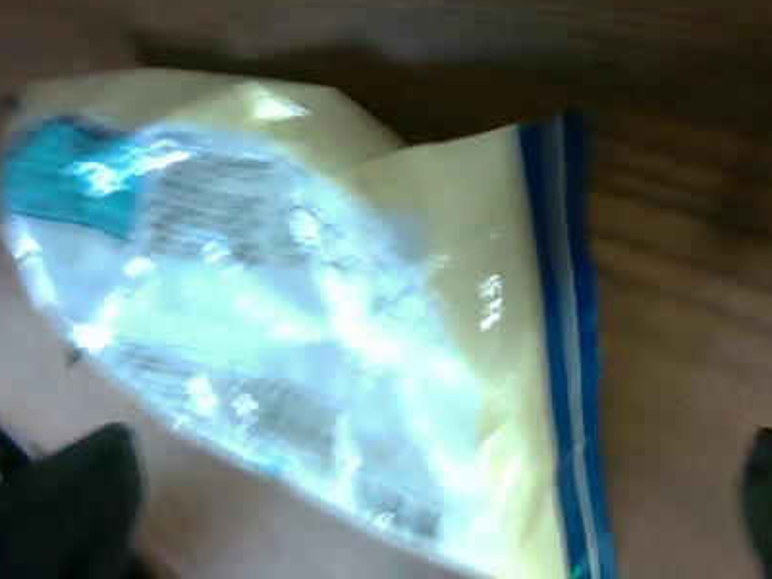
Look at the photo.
<question>What's the horizontal offset of the packet seen at x=317, y=280 from the tool tip in this view?
Options: 30 mm to the right | 30 mm to the left</question>
<answer>30 mm to the left</answer>
<question>how far forward must the claw go to be level with the packet seen at x=317, y=280
Options: 32 mm | 64 mm</question>
<answer>64 mm</answer>
